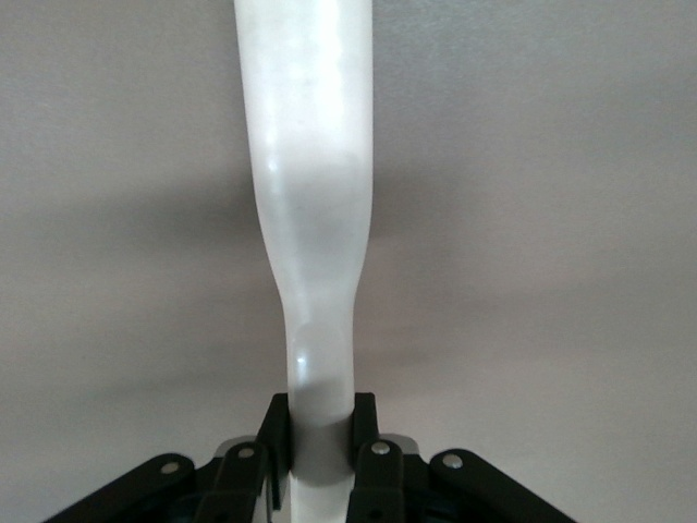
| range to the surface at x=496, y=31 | 15.4 centimetres. |
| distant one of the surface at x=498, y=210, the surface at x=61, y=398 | The surface at x=61, y=398. |
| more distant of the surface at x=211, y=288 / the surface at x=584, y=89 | The surface at x=211, y=288. |
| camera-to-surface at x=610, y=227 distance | 17.9 centimetres. |
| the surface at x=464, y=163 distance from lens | 17.0 centimetres. |
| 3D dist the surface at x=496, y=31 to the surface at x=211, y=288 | 15.5 centimetres. |
